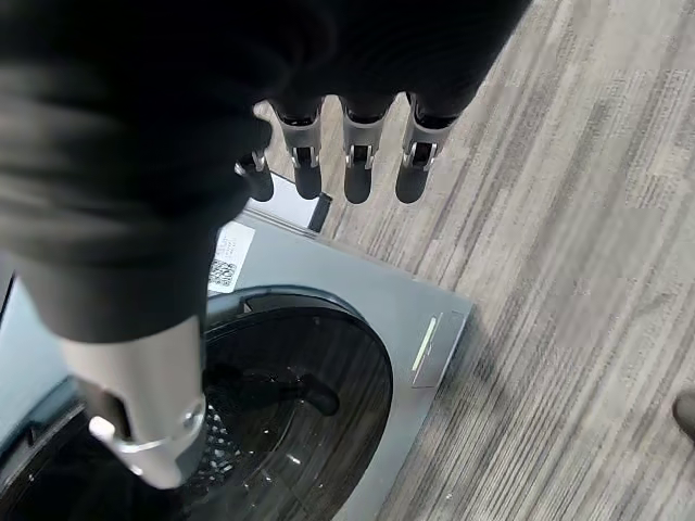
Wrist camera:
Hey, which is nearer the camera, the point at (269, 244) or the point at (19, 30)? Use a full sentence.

Of the point at (269, 244) and the point at (19, 30), the shallower in depth is the point at (19, 30).

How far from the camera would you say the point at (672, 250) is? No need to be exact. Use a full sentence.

The point at (672, 250) appears at a camera distance of 51 centimetres.

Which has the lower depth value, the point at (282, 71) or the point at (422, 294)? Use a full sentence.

When the point at (282, 71) and the point at (422, 294) are compared by distance to the camera, the closer is the point at (282, 71).

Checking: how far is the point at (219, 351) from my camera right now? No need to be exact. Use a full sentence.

The point at (219, 351) appears at a camera distance of 29 centimetres.

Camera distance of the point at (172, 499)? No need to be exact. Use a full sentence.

In camera coordinates, the point at (172, 499) has a depth of 33 centimetres.

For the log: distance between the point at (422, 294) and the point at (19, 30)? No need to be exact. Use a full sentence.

A string stretched from the point at (422, 294) to the point at (19, 30) would measure 49 centimetres.

